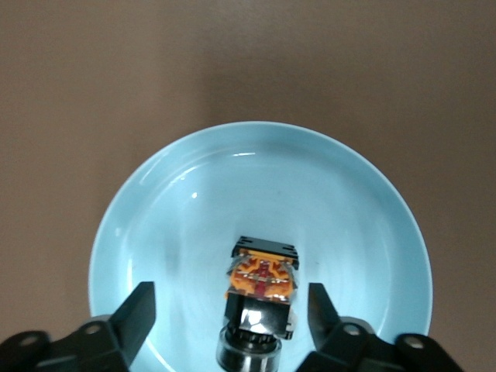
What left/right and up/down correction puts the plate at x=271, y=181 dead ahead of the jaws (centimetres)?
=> right 2.2 / up 6.6
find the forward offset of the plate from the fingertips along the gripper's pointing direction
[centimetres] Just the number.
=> 1.4
